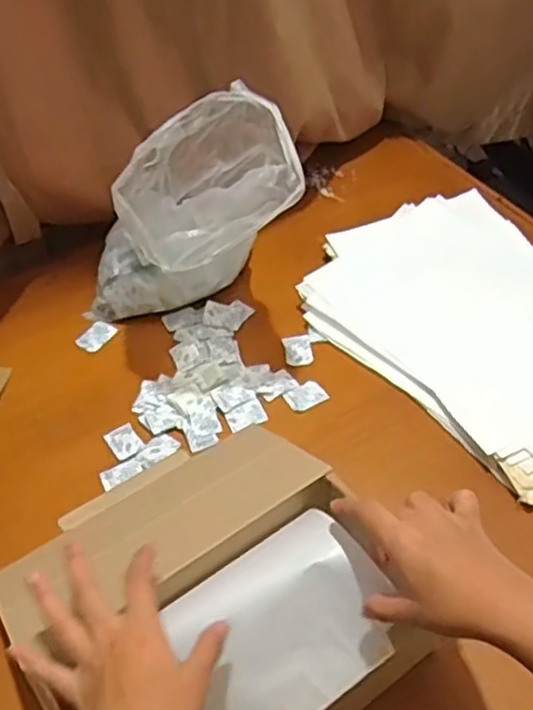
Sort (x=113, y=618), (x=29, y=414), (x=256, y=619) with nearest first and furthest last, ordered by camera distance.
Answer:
1. (x=113, y=618)
2. (x=256, y=619)
3. (x=29, y=414)

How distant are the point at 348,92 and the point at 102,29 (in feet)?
1.123

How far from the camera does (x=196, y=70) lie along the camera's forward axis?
77.6 centimetres

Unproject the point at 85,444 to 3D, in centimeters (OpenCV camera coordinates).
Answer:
(-18.4, 9.1, 72.5)

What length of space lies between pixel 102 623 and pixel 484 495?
0.377m

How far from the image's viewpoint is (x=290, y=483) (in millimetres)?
562

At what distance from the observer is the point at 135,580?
1.520 feet

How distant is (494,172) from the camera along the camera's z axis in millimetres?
2116

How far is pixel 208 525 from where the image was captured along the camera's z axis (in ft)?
1.778

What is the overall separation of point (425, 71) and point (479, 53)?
7.9 centimetres

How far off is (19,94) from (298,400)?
1.351 feet

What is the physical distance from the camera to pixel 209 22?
0.727m

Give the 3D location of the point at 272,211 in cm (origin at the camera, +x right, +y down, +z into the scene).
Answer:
(0.6, -12.6, 63.9)

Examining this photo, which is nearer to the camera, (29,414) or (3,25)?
(3,25)

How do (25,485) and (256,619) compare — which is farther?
(25,485)

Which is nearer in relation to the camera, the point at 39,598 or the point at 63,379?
the point at 39,598

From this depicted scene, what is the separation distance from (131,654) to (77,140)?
1.908 feet

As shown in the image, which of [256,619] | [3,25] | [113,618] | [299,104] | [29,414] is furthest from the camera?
[299,104]

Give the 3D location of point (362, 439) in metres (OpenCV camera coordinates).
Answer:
(0.097, 0.086, 0.716)

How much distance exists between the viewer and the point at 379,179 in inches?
38.37

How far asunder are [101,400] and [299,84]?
42.0cm

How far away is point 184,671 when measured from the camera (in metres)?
0.423

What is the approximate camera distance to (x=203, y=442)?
2.319ft
